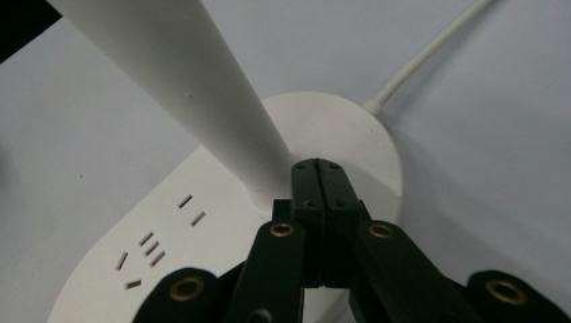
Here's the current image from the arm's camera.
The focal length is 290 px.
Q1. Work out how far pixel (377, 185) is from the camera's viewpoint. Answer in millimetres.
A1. 113

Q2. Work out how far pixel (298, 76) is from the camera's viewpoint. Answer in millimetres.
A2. 195

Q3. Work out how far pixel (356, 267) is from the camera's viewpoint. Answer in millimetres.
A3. 71

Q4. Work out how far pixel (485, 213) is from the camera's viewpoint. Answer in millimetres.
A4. 123

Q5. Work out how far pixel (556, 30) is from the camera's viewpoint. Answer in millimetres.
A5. 151

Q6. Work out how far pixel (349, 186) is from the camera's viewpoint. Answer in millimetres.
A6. 83

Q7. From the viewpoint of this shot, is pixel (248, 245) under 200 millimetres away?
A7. Yes

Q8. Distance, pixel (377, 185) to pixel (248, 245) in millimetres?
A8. 56

